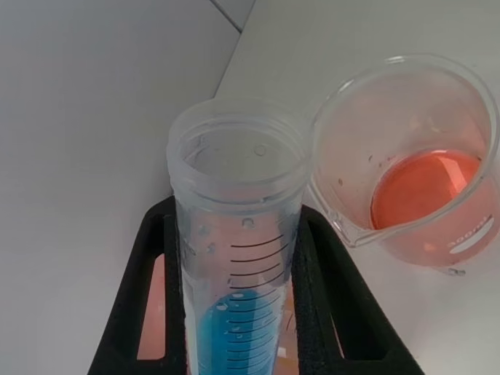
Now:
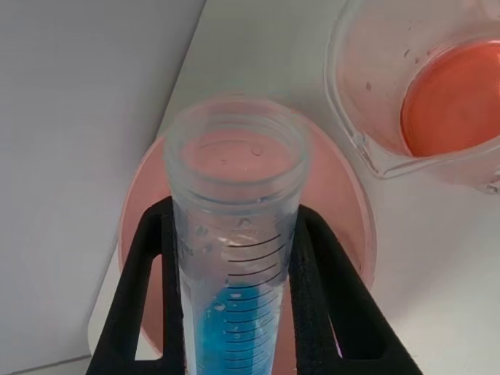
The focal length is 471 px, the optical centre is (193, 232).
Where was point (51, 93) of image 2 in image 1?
[69, 186]
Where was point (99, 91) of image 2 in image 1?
[110, 188]
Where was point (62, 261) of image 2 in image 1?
[62, 343]
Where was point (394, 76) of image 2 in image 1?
[361, 176]
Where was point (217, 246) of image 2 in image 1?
moved
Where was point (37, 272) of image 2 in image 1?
[38, 353]
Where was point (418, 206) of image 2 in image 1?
[391, 288]
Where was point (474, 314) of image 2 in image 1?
out of view
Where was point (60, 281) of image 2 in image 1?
[58, 364]
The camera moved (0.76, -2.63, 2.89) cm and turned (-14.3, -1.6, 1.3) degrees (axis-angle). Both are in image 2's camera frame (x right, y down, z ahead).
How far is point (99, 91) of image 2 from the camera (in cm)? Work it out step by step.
Match in image 1: (110, 188)
Lens distortion: small
With the camera's turn undone = (110, 188) rotated by (14.3, 1.6, -1.3) degrees = (117, 66)
Parallax in y = 66 - 91 = -25 px
Pixels from centre = 66 - 232 = -166 px
Depth = (focal length × move down - pixels from centre × move ahead) / parallax = (471 × (-2.63) - (-166) × 2.89) / (-25) = (-1238.73 - (-479.74)) / (-25) = -758.99 / (-25) = 30.4 cm
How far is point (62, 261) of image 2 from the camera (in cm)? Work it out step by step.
Match in image 1: (62, 343)
Lens distortion: small
With the camera's turn undone = (62, 343) rotated by (14.3, 1.6, -1.3) degrees = (81, 226)
Parallax in y = 226 - 261 = -35 px
Pixels from centre = 226 - 232 = -6 px
Depth = (focal length × move down - pixels from centre × move ahead) / parallax = (471 × (-2.63) - (-6) × 2.89) / (-35) = (-1238.73 - (-17.34)) / (-35) = -1221.39 / (-35) = 34.9 cm
